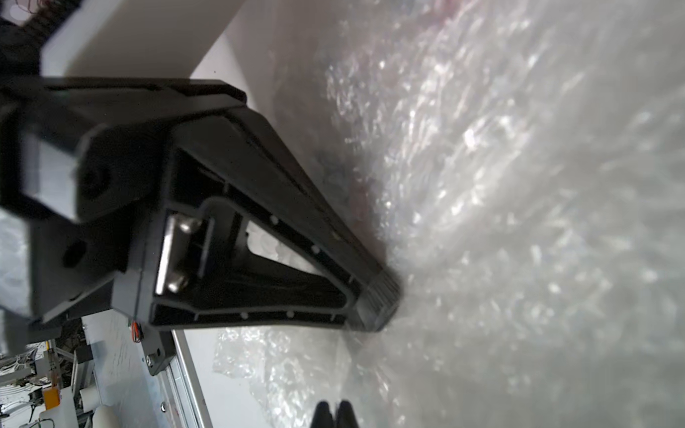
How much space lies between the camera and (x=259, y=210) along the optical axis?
0.327 ft

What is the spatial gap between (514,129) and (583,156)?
0.014 m

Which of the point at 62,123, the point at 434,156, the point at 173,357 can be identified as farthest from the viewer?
the point at 173,357

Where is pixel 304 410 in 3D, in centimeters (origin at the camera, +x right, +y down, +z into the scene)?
(-1.9, 9.0, 15.9)

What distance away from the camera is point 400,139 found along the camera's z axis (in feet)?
0.316

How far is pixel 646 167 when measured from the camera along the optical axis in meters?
0.063

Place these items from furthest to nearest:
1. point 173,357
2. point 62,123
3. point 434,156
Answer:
point 173,357 > point 434,156 > point 62,123

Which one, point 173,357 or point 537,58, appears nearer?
point 537,58

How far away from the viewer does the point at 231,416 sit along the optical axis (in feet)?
0.763

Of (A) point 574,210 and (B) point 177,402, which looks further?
(B) point 177,402

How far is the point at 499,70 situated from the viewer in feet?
0.249

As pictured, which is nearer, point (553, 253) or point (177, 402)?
point (553, 253)

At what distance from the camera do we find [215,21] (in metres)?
0.101

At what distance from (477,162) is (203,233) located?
8.2 centimetres

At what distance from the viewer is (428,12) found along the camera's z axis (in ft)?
0.284

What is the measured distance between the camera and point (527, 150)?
2.89 inches

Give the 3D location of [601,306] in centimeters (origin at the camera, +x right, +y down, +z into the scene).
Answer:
(5.3, 1.8, 6.9)

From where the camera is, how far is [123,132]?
7.3 centimetres

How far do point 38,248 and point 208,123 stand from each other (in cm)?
4.9

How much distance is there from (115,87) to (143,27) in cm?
1.7

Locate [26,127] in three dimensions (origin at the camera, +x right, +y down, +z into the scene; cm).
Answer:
(-6.3, -1.6, 6.5)

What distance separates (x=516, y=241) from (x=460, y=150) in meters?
0.023

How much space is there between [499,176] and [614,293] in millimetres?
31
